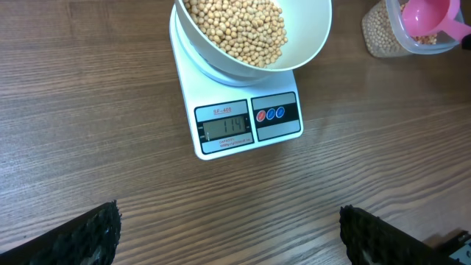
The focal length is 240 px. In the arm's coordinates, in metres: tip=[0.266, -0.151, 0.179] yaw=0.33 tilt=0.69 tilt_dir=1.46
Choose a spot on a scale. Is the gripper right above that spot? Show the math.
Scale: pixel (244, 110)
Where the gripper would land: (179, 187)
Offset right in the picture ≈ 0.072 m
Offset up in the picture ≈ 0.093 m
Picture right, in the arm's axes = (cos(yaw), sin(yaw)) = (cos(0.33), sin(0.33)) = (0.946, 0.324)
Picture up, in the arm's axes = (-sin(yaw), cos(yaw)) = (-0.324, 0.946)
Move = offset right · picture right + offset up · picture up = 0.072 · (0.946, 0.324) + 0.093 · (-0.324, 0.946) = (0.038, 0.111) m
Goal = tip + move = (0.266, -0.151) + (0.038, 0.111) = (0.304, -0.040) m
Distance to move = √(0.038² + 0.111²) = 0.117 m
Lined up (within 0.02 m)? 0.117 ≥ 0.02, so no
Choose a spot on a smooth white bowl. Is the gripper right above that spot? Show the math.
Smooth white bowl: pixel (306, 15)
Where the gripper would land: (179, 187)
Offset right in the picture ≈ 0.128 m
Offset up in the picture ≈ 0.199 m
Picture right, in the arm's axes = (cos(yaw), sin(yaw)) = (cos(0.33), sin(0.33)) = (0.946, 0.324)
Picture up, in the arm's axes = (-sin(yaw), cos(yaw)) = (-0.324, 0.946)
Move = offset right · picture right + offset up · picture up = 0.128 · (0.946, 0.324) + 0.199 · (-0.324, 0.946) = (0.057, 0.230) m
Goal = tip + move = (0.266, -0.151) + (0.057, 0.230) = (0.323, 0.079) m
Distance to move = √(0.057² + 0.230²) = 0.237 m
Lined up (within 0.02 m)? 0.237 ≥ 0.02, so no
